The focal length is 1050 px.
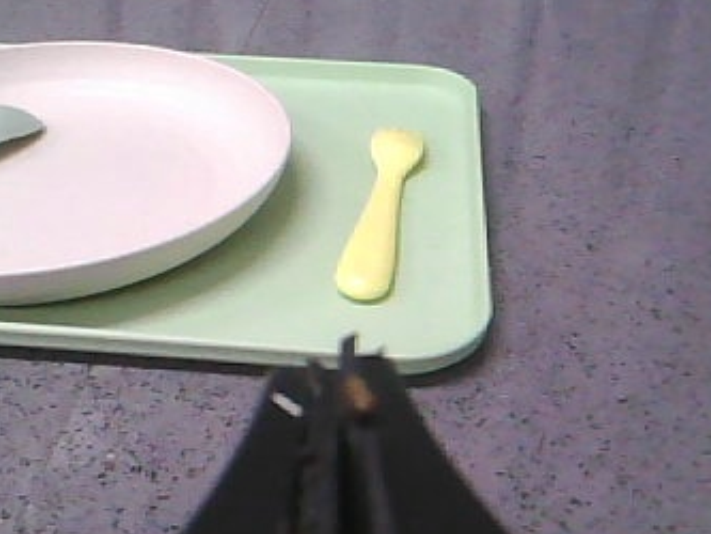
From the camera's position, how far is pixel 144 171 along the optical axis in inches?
19.33

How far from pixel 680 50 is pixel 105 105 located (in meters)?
0.351

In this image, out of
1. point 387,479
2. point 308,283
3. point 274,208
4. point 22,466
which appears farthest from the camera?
point 274,208

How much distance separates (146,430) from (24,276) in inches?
2.71

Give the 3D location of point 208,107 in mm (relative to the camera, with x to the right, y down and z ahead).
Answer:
(-75, -80, 526)

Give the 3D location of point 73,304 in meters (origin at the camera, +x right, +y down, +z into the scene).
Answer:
(-0.107, 0.014, 0.399)

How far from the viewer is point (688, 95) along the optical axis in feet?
1.933

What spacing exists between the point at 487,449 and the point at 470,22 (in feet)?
1.325

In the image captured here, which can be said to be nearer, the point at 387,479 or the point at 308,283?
the point at 387,479

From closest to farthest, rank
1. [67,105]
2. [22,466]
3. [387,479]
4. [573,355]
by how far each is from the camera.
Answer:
[387,479] < [22,466] < [573,355] < [67,105]

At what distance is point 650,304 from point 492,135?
154mm

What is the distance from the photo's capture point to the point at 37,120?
0.515 meters

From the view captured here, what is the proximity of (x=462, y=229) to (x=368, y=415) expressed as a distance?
359 millimetres

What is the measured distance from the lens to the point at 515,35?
0.663 metres

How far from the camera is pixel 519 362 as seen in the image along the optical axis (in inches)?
15.13

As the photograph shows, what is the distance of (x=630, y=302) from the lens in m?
0.417

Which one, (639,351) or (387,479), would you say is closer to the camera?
(387,479)

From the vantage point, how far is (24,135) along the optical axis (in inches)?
20.36

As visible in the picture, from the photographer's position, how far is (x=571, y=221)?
46.8 centimetres

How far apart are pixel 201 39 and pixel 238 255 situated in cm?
25.9

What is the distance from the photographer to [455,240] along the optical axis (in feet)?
1.466

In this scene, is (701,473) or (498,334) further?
(498,334)

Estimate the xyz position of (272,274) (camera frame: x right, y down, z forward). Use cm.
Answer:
(-3.3, 0.3, 42.3)
